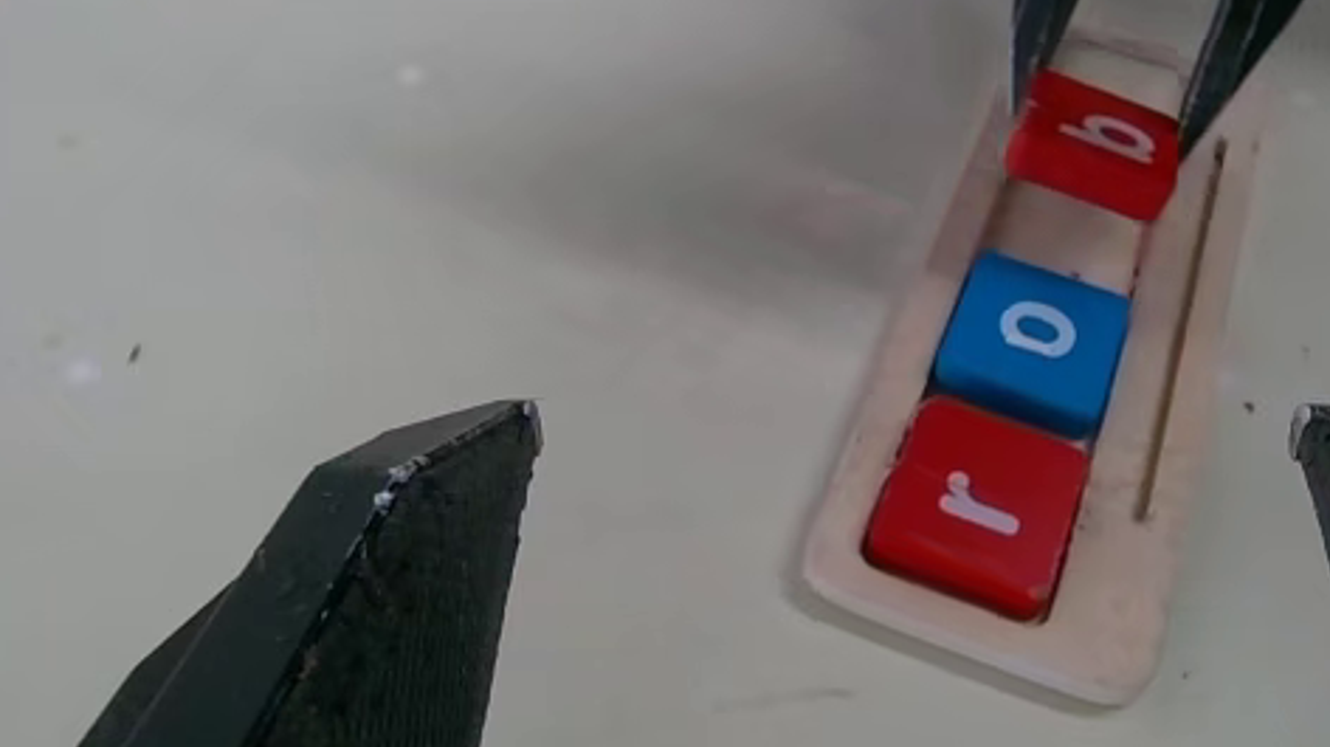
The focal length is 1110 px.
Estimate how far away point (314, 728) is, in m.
0.061
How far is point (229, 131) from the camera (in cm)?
20.9
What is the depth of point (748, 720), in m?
0.154
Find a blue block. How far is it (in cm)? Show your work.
Location: (1032, 342)
Opposite edges: (953, 317), (1115, 373)
Size in pixels = √((1115 - 953)² + (373 - 317)²) = 171 px
Real size ≈ 2.9 cm
Distance = focal length · real size / size in pixels = 1110 · 2.9 / 171 = 18.8 cm
